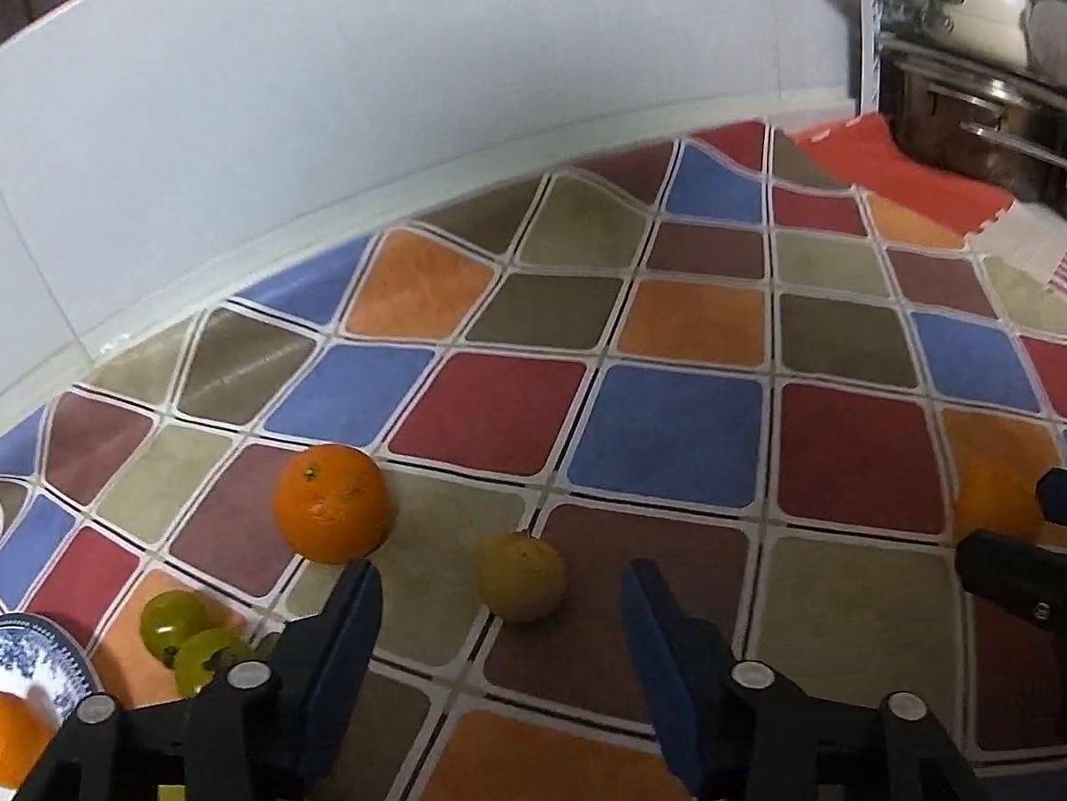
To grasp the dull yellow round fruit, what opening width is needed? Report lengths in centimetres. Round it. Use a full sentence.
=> In reality, the dull yellow round fruit is 3 cm wide.
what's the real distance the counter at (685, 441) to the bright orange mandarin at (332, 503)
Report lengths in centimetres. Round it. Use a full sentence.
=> Going straight from the counter to the bright orange mandarin covers 13 cm.
